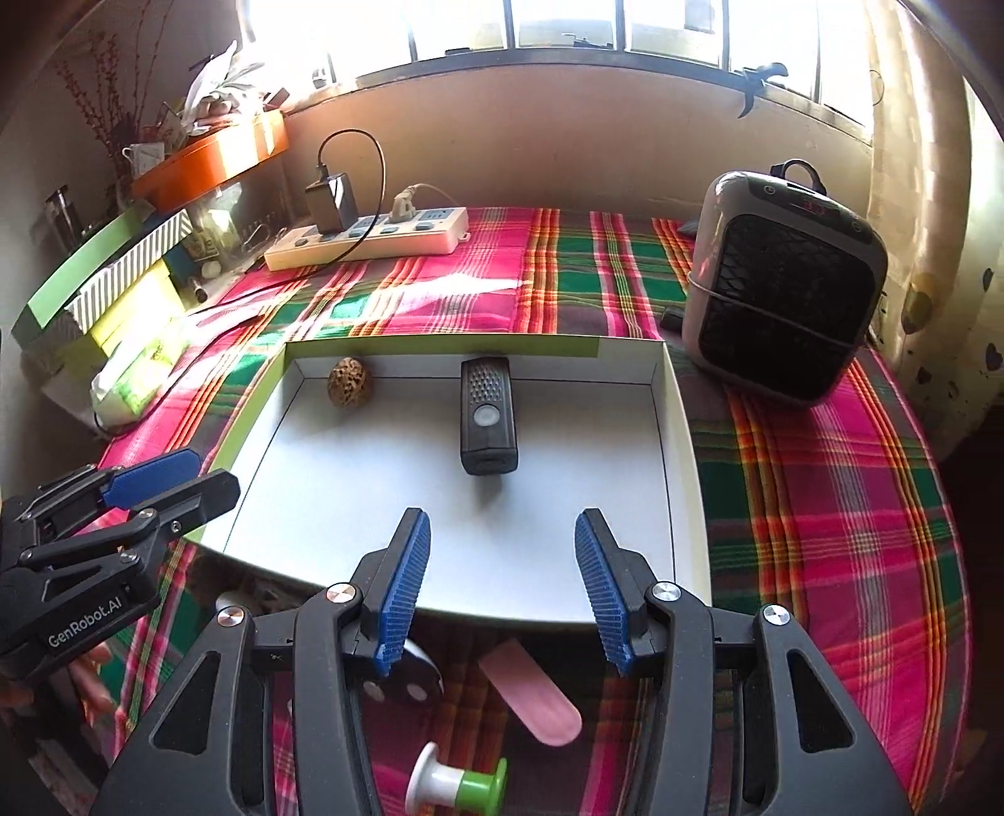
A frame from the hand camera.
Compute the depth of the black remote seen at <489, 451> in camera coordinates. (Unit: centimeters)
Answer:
approximately 17.6 cm
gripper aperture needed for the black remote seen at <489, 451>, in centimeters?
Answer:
approximately 2.5 cm
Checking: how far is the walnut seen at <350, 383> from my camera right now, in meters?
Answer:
approximately 0.212 m
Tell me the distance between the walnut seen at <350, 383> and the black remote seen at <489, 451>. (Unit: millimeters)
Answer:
approximately 97 mm
